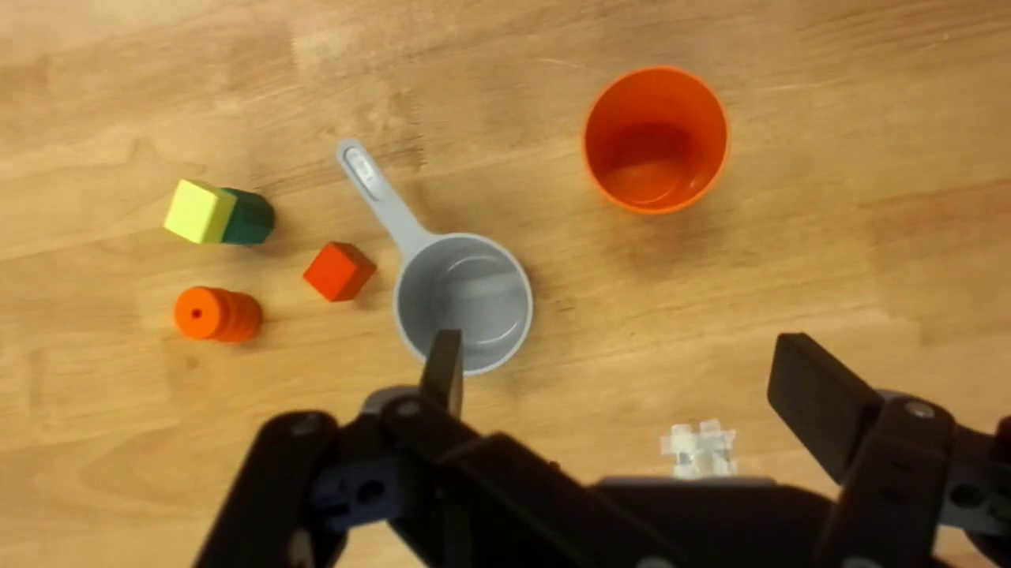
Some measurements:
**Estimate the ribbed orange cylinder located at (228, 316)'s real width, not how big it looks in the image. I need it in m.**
0.037

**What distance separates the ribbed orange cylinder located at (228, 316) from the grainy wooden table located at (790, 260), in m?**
0.379

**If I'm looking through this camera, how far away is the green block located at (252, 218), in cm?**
40.5

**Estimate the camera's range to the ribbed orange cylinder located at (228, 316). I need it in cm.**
40.1

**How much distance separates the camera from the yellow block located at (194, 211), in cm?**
36.8

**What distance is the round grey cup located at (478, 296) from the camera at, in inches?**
15.9

